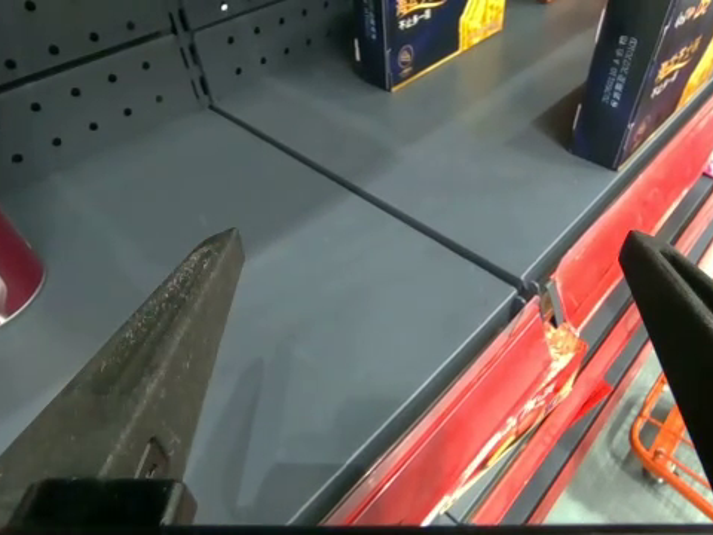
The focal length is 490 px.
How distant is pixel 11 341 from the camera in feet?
0.79

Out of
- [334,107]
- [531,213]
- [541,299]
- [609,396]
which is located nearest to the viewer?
[541,299]

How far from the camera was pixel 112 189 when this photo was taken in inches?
12.51

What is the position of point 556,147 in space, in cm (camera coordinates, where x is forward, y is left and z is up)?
(31.3, -13.2, 7.9)

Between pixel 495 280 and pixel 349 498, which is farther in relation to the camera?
pixel 495 280

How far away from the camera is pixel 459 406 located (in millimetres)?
204

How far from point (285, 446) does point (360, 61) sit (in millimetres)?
304

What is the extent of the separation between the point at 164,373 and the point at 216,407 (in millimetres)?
132

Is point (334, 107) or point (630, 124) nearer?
point (630, 124)

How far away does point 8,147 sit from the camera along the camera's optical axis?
1.020 ft

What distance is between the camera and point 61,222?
299 millimetres

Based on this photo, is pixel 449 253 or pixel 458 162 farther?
pixel 458 162

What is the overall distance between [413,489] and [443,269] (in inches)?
4.23

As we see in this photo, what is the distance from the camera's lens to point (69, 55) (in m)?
0.31

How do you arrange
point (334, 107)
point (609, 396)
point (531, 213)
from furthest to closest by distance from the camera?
point (609, 396) > point (334, 107) > point (531, 213)

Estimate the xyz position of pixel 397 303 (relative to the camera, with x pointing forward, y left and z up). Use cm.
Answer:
(23.7, -2.0, -1.8)

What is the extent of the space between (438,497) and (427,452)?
27mm

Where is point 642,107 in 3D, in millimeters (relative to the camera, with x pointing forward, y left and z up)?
(264, -163, 91)

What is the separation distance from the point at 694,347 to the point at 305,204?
233mm

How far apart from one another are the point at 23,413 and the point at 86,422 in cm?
17.6

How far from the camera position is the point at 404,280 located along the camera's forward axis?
247mm

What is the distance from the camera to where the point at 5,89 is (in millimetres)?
300

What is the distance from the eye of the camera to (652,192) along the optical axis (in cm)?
29.6
